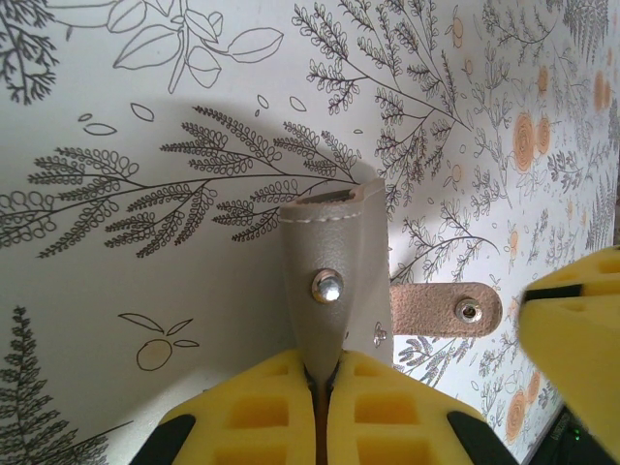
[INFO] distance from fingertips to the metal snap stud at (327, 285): 1.3 in
